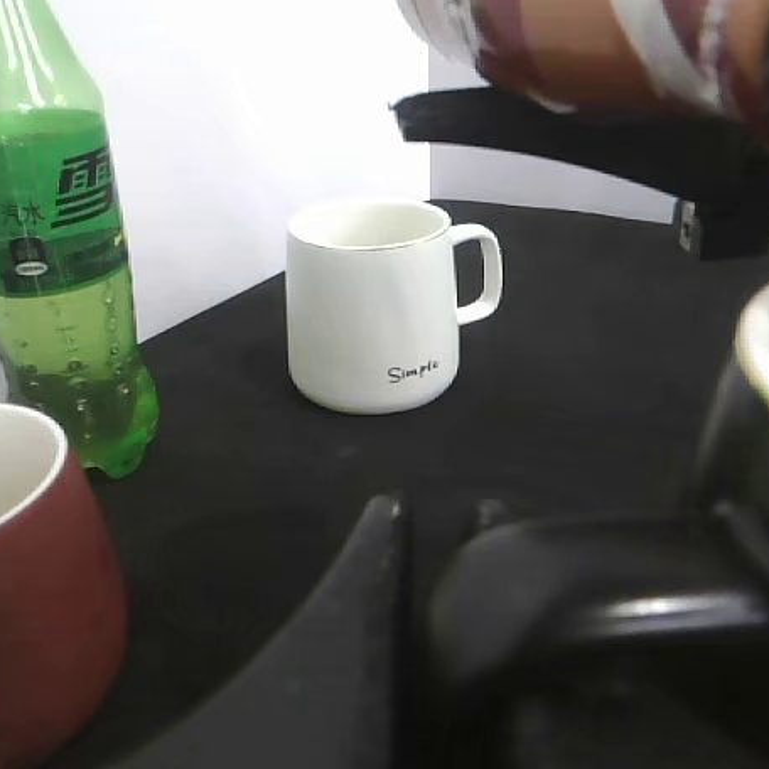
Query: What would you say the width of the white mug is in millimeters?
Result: 117
